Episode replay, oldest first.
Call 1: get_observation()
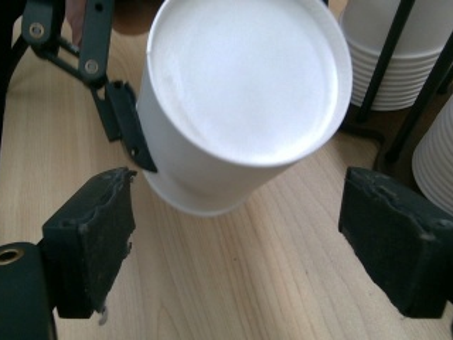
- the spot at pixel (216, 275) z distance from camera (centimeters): 20.1
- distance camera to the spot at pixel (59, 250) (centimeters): 6.3
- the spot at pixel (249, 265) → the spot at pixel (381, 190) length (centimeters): 13.3
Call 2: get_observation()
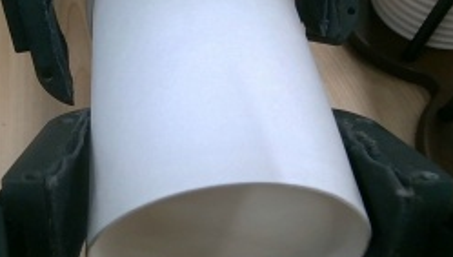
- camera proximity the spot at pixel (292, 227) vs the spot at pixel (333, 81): spot at pixel (292, 227)
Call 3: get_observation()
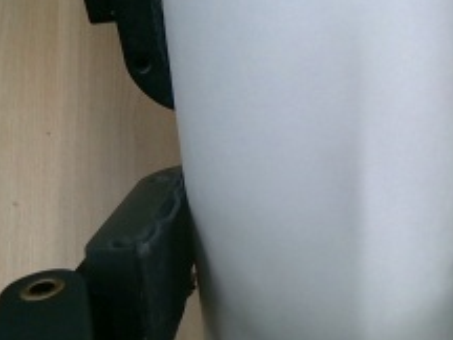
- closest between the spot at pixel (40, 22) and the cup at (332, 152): cup at (332, 152)
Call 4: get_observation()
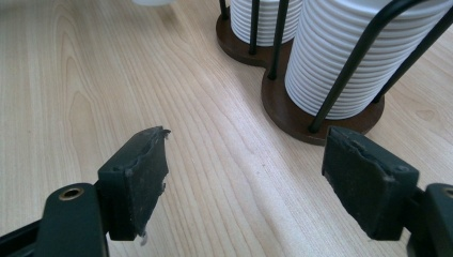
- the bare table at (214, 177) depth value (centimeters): 18.7
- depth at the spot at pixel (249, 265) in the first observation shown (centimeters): 20.1
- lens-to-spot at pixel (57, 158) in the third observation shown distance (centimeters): 20.7
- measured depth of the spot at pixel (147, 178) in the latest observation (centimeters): 7.9
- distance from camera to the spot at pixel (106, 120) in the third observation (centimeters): 21.1
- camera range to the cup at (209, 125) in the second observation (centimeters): 6.9
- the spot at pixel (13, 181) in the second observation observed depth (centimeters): 6.3
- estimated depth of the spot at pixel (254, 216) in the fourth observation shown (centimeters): 17.0
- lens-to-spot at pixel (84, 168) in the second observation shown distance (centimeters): 7.8
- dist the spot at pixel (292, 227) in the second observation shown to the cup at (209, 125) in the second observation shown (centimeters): 2.6
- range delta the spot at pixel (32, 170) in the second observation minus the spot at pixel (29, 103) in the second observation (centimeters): -15.9
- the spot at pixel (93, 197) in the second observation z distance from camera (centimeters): 7.5
